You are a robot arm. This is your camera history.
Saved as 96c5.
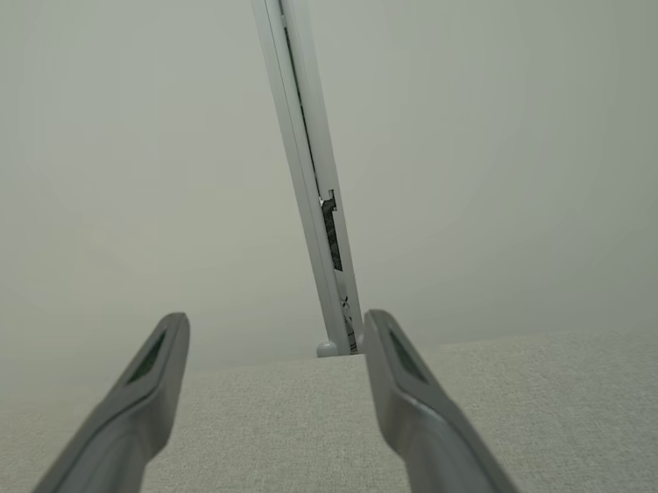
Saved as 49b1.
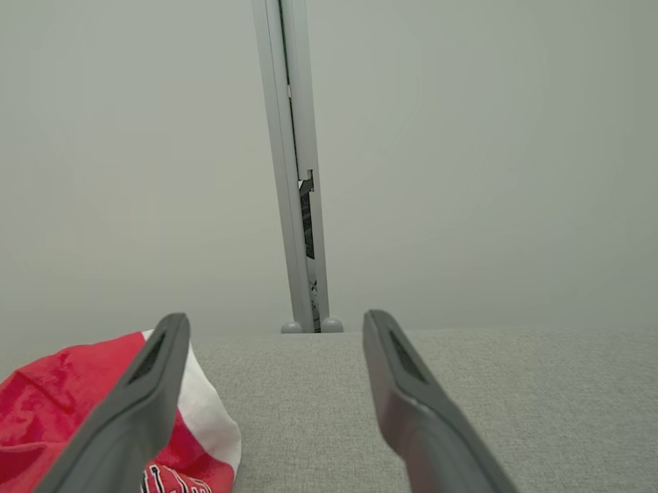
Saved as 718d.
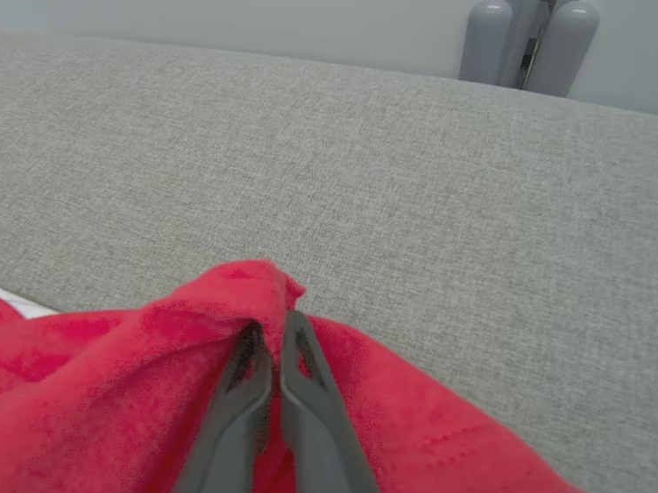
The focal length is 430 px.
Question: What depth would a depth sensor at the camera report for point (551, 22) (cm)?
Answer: About 43.5 centimeters.

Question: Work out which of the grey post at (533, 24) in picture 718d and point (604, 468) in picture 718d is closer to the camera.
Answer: Point (604, 468) in picture 718d.

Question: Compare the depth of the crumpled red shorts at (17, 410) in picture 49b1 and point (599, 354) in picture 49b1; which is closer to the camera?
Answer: The crumpled red shorts at (17, 410) in picture 49b1.

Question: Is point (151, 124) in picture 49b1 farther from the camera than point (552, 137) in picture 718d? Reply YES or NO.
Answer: YES.

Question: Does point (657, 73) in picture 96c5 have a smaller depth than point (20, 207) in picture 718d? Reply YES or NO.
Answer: NO.

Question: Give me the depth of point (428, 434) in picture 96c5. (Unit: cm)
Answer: About 7.4 centimeters.

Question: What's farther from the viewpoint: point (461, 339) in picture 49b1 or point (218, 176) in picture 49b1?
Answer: Point (218, 176) in picture 49b1.

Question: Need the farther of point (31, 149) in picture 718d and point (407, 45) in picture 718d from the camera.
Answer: Point (407, 45) in picture 718d.

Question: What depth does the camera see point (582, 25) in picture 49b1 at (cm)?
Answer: About 62.9 centimeters.

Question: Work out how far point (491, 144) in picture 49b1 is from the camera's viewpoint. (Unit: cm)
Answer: About 67.4 centimeters.

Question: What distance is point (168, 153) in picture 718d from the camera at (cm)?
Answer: About 20.8 centimeters.

